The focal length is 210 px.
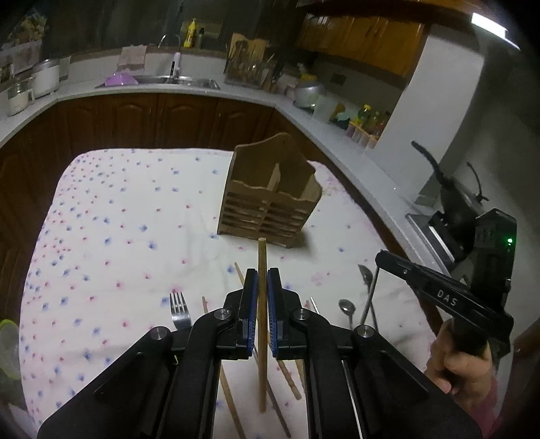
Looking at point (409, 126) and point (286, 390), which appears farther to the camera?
point (409, 126)

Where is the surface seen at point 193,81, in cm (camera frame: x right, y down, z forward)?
(-47.1, -100.2, 118.5)

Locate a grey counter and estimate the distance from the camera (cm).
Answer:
(354,162), 75.2 cm

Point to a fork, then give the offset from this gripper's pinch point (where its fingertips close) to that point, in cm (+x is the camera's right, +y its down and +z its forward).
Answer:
[178,309], offset (-11.0, 8.4, 12.0)

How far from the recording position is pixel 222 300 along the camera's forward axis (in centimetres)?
28.3

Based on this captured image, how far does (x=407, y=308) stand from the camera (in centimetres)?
35.8

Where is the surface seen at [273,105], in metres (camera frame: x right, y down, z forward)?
(0.085, -0.725, 1.160)

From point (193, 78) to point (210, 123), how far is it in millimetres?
557

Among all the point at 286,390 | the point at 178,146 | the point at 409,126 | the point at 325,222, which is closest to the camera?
the point at 286,390

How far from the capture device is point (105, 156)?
414 millimetres

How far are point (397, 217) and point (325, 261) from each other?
32.8 cm

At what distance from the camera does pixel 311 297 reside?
12.93 inches

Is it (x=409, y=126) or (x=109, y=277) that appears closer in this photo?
(x=109, y=277)

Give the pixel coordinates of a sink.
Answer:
[177,80]

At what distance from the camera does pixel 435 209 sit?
2.540 ft

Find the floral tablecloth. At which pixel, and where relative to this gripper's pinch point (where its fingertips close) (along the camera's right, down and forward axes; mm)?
(118, 236), offset (-239, -10, 162)

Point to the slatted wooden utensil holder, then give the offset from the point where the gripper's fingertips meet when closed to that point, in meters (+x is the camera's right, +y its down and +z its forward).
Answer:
(270, 202), offset (0.016, -0.065, 0.190)

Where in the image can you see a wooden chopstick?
(261, 252)

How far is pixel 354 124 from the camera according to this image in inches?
39.75

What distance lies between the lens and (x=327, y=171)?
26.61 inches

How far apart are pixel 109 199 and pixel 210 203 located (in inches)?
8.41

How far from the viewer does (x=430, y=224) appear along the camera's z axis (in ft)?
1.867

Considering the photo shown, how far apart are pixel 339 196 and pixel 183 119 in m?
0.995
